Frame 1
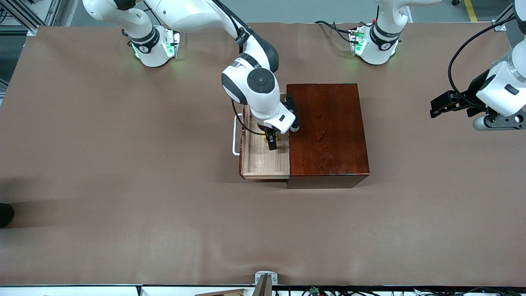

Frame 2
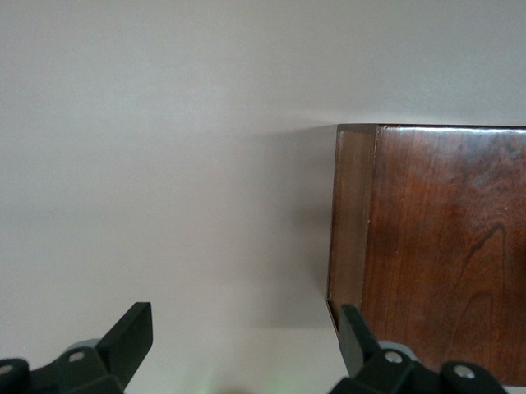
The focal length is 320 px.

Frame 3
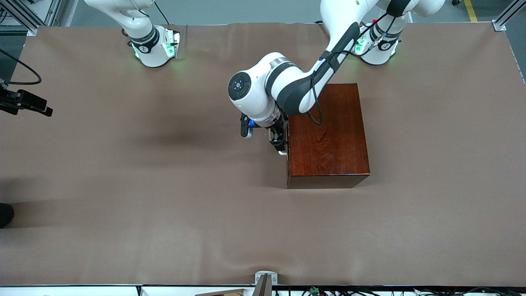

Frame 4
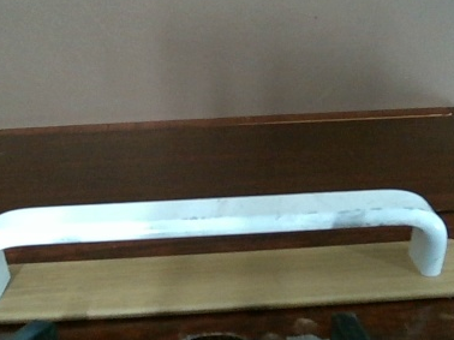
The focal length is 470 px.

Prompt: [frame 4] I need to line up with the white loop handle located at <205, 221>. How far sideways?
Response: right 6 mm

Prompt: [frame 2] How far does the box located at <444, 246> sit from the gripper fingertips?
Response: around 317 mm

